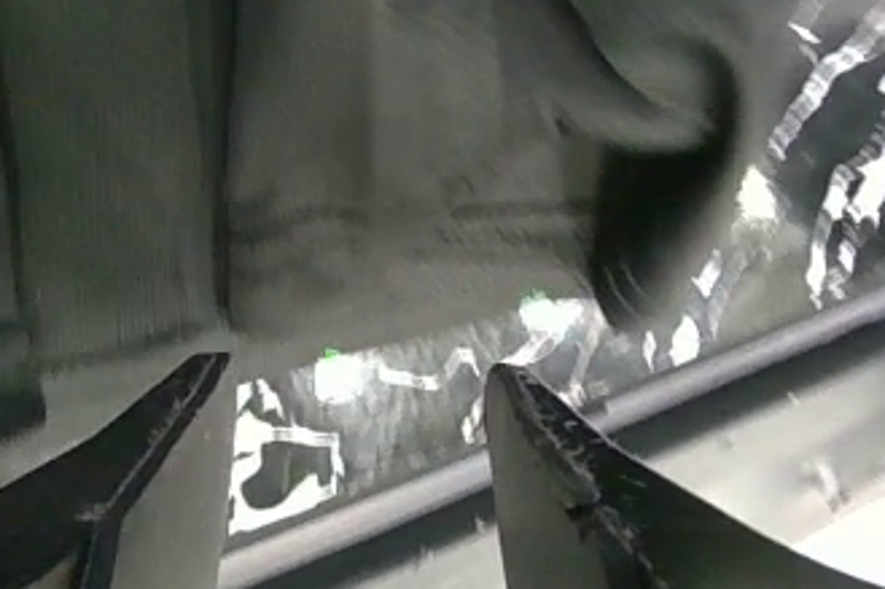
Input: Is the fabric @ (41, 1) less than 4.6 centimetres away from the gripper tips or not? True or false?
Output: false
